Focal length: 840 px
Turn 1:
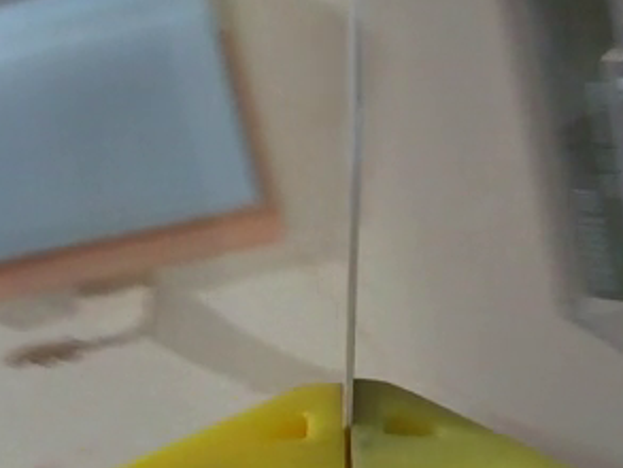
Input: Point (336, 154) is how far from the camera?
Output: 22.1 cm
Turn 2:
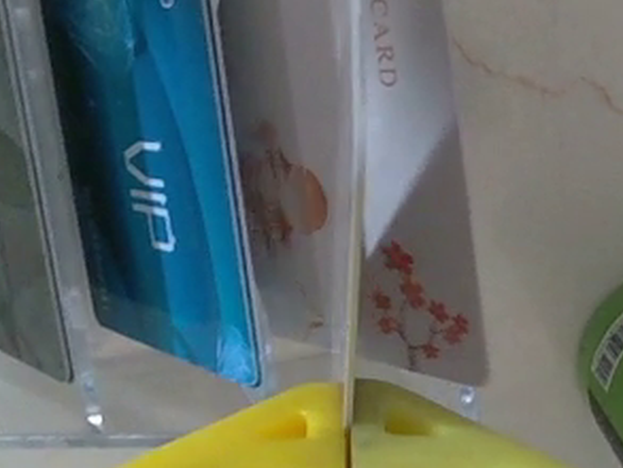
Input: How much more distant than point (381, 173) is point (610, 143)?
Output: 5.4 cm
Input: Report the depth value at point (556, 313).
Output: 20.2 cm
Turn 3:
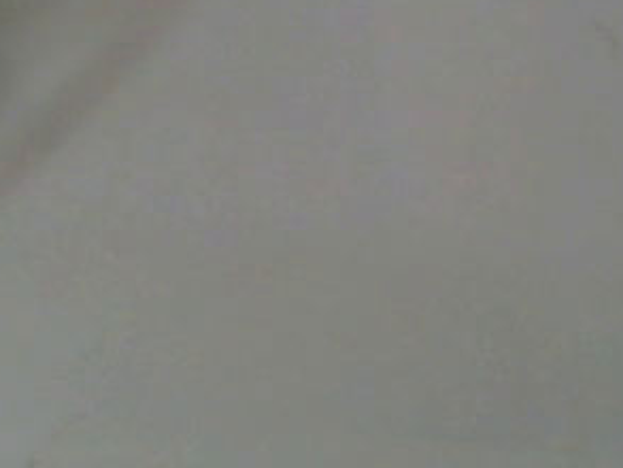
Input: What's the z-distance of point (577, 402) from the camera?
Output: 15.5 cm
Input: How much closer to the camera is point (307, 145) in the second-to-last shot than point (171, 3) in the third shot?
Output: 7.3 cm
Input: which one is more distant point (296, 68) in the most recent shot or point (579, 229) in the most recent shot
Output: point (296, 68) in the most recent shot
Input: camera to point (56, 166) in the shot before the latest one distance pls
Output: 14.9 cm
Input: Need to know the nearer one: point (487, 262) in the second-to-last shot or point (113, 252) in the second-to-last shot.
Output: point (113, 252) in the second-to-last shot
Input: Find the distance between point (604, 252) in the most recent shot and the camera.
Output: 16.7 cm
